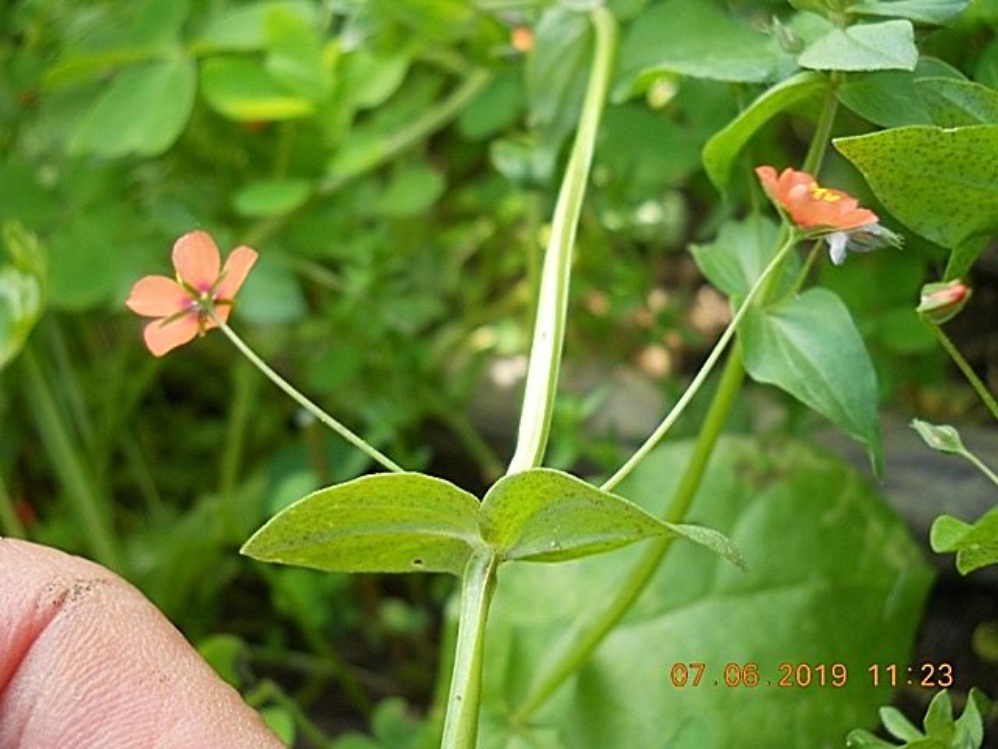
What is the longest measurement of the opposite leaf pair located at [457, 525] in m?
0.035
In three-dimensional space, how far apart are the green leaf located at [376, 526] and the opposite leaf pair located at [457, 525] in m?
0.006
real length of the green leaf located at [376, 526] in m?
0.018
How far does the camera sit from the green leaf located at [376, 526] in m?
0.163
